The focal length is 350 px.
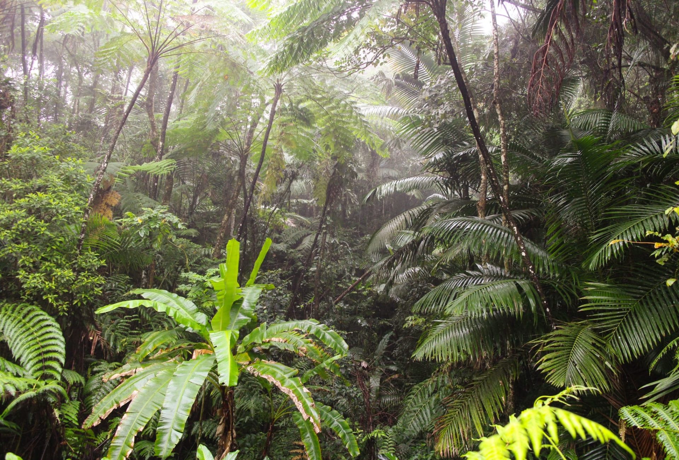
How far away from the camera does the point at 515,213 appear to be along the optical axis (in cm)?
419

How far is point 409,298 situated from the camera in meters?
6.93

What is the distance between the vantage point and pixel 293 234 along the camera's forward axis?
10180mm

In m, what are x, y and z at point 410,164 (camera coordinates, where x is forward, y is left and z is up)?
(12.42, -2.55, 2.35)

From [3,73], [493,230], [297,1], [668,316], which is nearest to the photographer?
[668,316]

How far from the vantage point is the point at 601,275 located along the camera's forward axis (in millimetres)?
3201

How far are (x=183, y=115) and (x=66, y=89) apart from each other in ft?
23.4

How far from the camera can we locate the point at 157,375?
9.59ft

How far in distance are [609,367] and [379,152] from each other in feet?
17.9

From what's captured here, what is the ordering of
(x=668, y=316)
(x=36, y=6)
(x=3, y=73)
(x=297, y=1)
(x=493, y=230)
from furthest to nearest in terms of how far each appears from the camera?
1. (x=36, y=6)
2. (x=3, y=73)
3. (x=297, y=1)
4. (x=493, y=230)
5. (x=668, y=316)

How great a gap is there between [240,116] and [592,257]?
580 cm

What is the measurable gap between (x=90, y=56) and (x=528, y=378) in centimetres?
1399

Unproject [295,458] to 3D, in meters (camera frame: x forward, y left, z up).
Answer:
(3.71, 0.48, -2.45)

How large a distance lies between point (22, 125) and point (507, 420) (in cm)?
745

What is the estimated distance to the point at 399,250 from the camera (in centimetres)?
561

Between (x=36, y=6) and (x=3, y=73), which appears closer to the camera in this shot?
(x=3, y=73)

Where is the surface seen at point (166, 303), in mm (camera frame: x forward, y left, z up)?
(3477, 1743, -735)

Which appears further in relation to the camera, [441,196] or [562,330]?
[441,196]

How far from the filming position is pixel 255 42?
17.5 feet

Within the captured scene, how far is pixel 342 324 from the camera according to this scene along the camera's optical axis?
715cm

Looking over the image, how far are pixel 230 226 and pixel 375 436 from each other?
5.45 meters

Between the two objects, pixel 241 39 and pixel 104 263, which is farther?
pixel 241 39

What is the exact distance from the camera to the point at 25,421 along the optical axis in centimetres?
366
